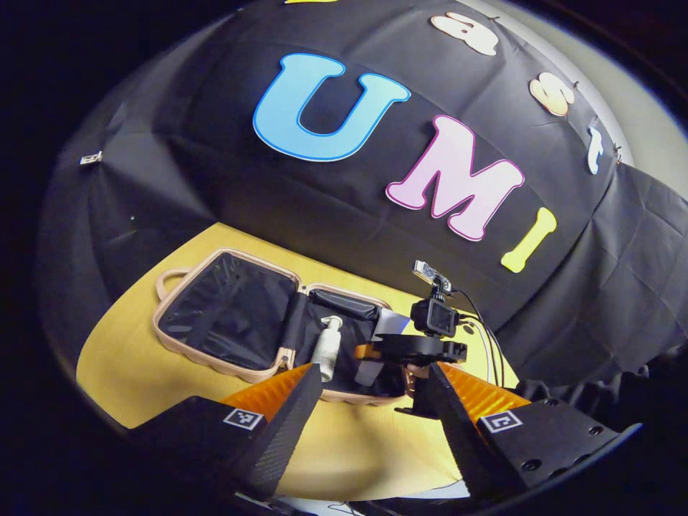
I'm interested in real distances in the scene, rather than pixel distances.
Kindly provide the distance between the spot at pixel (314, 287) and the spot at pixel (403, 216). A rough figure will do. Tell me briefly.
Around 32 cm.
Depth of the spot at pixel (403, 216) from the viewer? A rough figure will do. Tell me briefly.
61 cm.
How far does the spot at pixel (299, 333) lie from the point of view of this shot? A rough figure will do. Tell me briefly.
Around 44 cm.
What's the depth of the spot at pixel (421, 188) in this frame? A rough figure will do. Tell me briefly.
Roughly 55 cm from the viewpoint.
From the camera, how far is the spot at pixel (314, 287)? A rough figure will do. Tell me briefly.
Around 58 cm.
